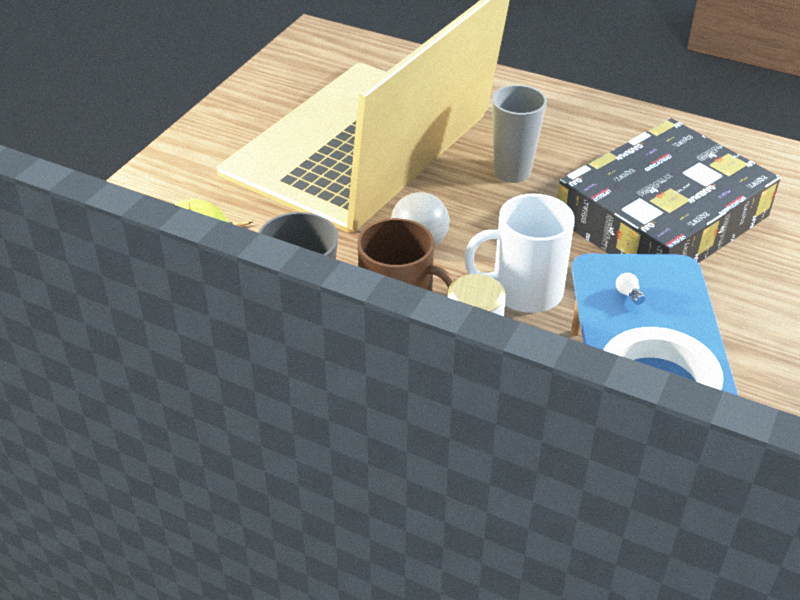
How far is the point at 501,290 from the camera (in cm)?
99.3

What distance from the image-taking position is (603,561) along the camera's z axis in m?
0.524

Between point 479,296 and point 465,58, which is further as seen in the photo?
point 465,58

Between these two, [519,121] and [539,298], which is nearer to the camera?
[539,298]

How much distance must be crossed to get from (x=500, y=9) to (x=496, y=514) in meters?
0.905

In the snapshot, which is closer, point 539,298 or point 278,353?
point 278,353

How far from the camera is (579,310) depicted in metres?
1.036

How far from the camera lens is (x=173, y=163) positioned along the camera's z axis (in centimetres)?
136.4

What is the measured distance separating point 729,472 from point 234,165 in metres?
0.988

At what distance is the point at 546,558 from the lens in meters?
0.544

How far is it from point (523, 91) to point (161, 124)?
144.6 cm

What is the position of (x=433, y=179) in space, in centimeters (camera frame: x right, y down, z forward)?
(4.2, -15.1, 134.2)

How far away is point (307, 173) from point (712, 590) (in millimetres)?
916

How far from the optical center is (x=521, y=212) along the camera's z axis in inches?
45.81

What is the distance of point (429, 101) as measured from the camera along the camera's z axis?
126.5 cm

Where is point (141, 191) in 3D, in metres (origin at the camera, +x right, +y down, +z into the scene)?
(-0.318, -0.133, 1.321)

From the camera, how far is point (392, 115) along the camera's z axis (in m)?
1.196

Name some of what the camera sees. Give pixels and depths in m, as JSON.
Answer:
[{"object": "laptop", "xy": [386, 125], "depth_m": 1.195}, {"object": "mug", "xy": [529, 258], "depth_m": 1.114}]
